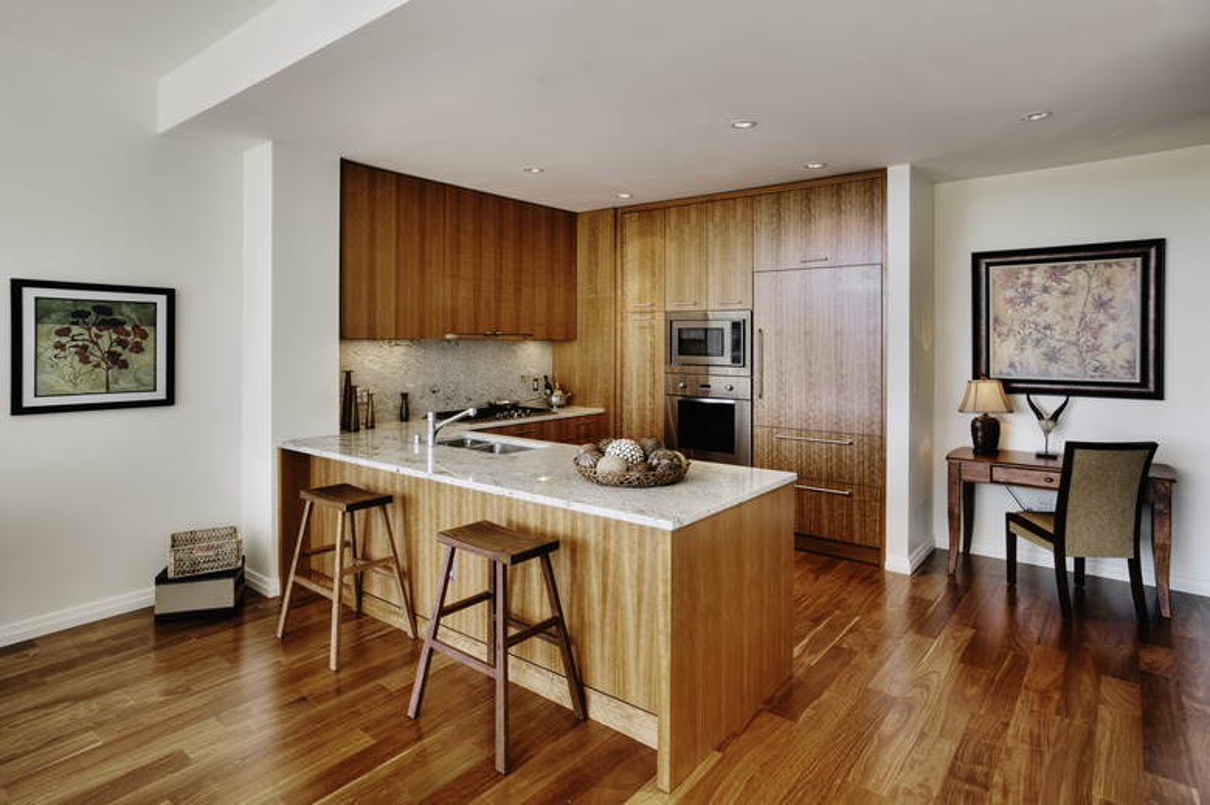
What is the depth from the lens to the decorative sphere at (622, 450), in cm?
261.9
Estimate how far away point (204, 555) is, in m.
3.561
